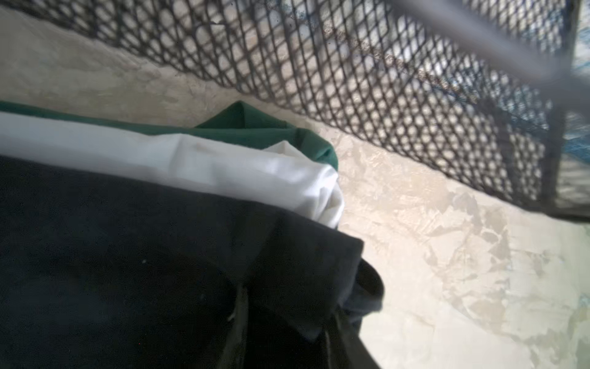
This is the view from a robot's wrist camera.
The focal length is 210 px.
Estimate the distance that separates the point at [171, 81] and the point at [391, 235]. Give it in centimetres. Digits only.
19.2
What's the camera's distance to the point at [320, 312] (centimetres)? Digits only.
7.6
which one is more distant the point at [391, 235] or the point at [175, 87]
point at [391, 235]
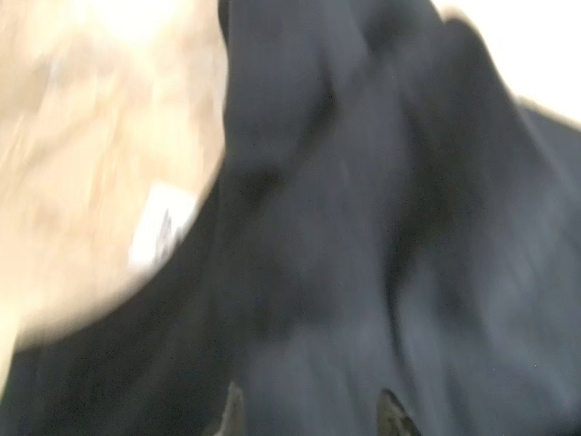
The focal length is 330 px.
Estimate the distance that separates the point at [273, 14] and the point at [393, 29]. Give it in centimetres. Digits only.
5.0
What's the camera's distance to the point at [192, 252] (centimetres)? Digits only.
13.9
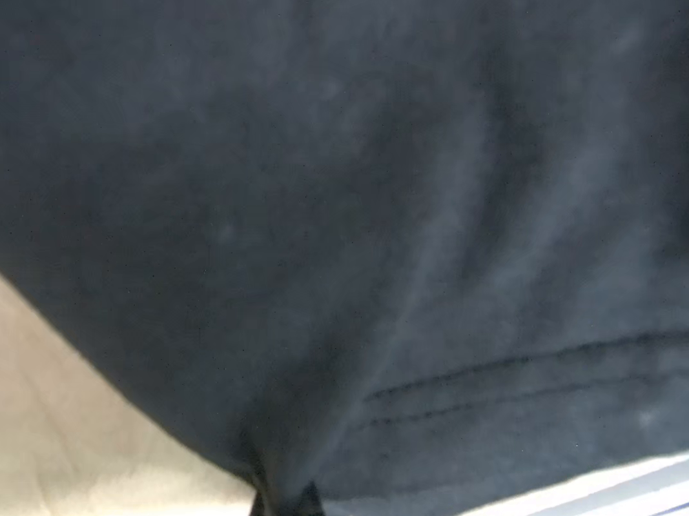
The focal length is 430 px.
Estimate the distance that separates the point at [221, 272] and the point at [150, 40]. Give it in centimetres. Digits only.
3.2
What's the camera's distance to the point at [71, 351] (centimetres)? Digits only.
6.6
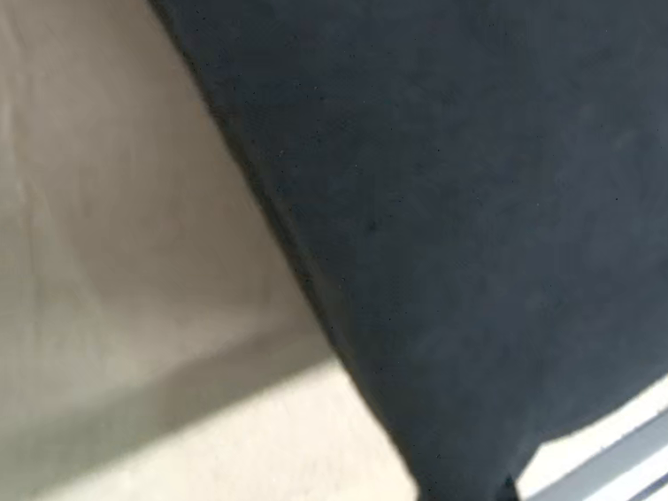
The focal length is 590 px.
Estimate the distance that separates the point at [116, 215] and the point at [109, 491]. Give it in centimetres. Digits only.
4.8
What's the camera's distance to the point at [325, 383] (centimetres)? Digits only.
12.2
